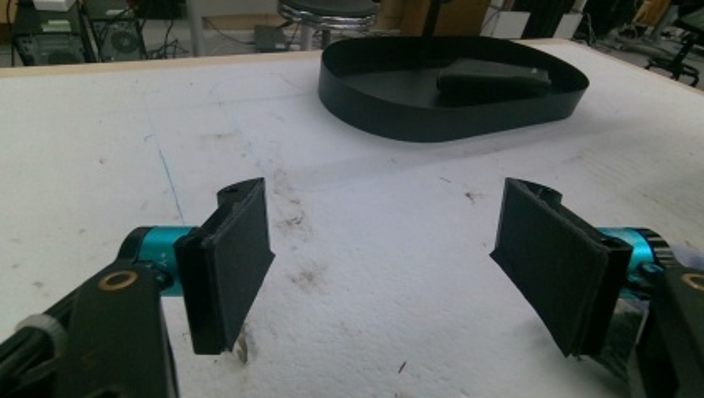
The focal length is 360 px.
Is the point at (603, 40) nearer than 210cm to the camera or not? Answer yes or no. no
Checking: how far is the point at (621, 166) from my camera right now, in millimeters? Close to 304mm.
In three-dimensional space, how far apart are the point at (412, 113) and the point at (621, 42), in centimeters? Approximately 446.1cm.
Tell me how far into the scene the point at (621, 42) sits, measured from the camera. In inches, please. Roughly 139.6in from the viewpoint.
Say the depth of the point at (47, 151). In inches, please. Roughly 8.7in from the viewpoint.
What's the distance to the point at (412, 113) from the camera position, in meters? It's roughly 0.269m from the lens.
